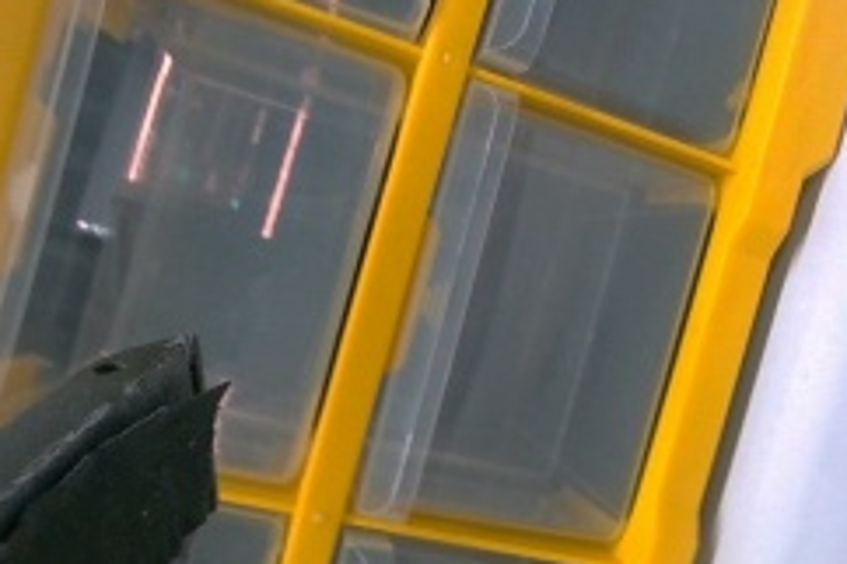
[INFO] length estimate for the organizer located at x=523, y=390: 11.1cm.
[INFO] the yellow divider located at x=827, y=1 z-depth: 21.2cm.
